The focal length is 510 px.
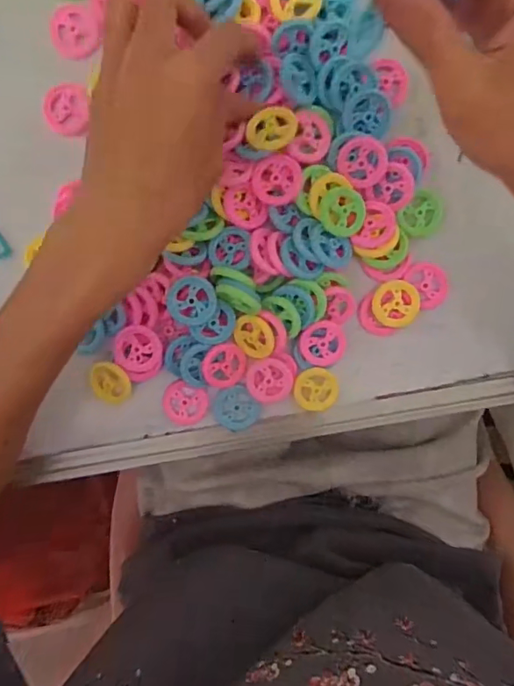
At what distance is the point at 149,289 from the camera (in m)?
0.32

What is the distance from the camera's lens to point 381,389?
34.3cm

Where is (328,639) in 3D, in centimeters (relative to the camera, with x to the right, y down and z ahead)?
(4.2, 17.4, 30.1)

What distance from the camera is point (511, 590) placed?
472mm

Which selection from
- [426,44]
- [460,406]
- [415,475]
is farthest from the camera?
[415,475]

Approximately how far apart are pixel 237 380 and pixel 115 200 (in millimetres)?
141

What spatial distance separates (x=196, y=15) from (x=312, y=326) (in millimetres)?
184

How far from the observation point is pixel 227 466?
44.5 centimetres

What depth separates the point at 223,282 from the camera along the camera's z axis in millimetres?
313

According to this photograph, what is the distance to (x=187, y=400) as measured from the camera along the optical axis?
339 millimetres

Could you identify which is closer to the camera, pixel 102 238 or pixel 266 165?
pixel 102 238

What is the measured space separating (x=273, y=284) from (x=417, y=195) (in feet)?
0.35

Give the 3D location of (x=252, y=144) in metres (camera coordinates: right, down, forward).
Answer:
(-0.003, -0.116, 0.301)

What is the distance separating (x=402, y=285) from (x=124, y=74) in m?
0.20

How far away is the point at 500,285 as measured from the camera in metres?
0.33

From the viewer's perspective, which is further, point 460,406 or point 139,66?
point 460,406

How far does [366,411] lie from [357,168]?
0.516 ft

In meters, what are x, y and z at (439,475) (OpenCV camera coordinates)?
(0.153, 0.111, 0.429)

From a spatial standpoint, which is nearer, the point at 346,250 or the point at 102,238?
the point at 102,238

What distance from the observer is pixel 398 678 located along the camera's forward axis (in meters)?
0.26

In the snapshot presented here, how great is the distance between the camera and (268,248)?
31.0 centimetres

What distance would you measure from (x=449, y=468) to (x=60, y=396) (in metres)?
0.31

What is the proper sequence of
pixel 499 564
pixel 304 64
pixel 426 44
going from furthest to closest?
pixel 499 564 > pixel 304 64 > pixel 426 44
